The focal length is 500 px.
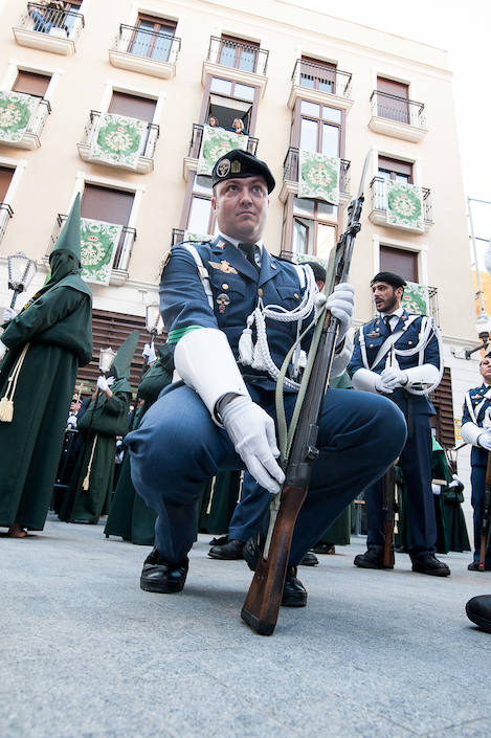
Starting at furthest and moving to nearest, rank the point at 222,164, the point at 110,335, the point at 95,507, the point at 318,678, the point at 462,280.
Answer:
the point at 462,280 → the point at 110,335 → the point at 95,507 → the point at 222,164 → the point at 318,678

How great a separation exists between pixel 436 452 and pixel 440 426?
19.5 feet

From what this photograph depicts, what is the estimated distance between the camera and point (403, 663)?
3.46 ft

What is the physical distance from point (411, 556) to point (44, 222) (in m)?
11.3

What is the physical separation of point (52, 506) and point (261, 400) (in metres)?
6.46

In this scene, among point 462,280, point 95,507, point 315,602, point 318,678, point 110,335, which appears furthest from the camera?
point 462,280

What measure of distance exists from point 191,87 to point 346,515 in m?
13.4

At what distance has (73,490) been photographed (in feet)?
19.1

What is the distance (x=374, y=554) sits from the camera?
3696 millimetres

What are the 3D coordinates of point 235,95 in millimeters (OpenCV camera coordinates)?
(-300, -7914, 14190)

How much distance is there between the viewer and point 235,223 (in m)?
2.18

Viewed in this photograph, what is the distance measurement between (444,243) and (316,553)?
38.9ft

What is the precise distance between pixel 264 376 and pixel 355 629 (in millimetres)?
879

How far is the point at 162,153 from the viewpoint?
13.3 meters

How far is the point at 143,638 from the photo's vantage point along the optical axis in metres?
1.06

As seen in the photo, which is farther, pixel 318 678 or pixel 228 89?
pixel 228 89

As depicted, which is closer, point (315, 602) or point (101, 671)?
point (101, 671)

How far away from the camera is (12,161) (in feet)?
40.3

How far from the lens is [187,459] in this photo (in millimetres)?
1519

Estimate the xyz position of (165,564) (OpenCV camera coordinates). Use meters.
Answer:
(-0.27, 0.65, 1.73)

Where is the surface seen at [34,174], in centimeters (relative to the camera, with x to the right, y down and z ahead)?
(-520, -481, 1235)

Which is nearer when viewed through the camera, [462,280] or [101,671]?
[101,671]

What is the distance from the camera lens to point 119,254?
12057mm
